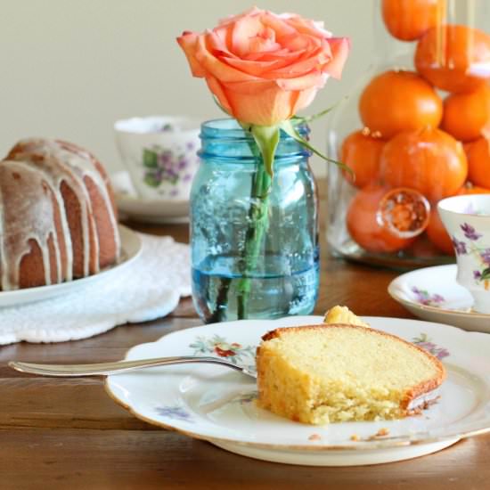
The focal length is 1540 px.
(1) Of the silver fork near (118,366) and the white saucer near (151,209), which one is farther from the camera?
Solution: The white saucer
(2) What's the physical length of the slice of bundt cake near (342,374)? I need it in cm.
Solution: 9.7 cm
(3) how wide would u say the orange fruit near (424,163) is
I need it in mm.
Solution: 61 mm
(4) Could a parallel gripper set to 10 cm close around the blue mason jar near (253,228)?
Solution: Yes
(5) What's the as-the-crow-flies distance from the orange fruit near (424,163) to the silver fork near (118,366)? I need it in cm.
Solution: 34.6 cm
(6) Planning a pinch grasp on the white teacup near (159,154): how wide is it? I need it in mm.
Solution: 79 mm
